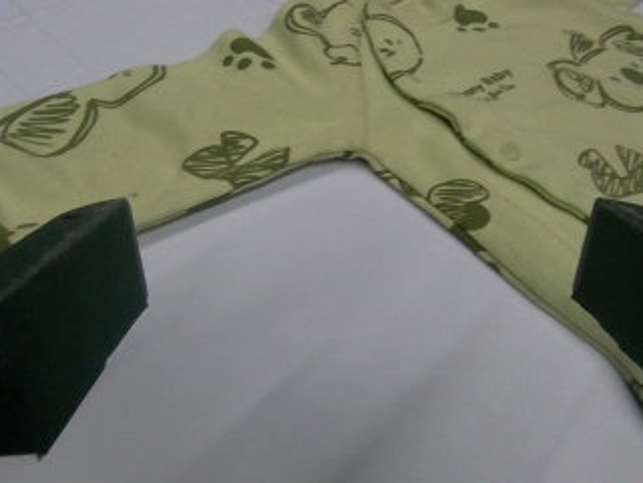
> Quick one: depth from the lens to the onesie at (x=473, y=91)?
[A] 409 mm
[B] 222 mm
[B] 222 mm
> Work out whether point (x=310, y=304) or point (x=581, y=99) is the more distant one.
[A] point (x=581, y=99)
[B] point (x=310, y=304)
[A] point (x=581, y=99)
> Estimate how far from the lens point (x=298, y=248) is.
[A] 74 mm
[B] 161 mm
[B] 161 mm
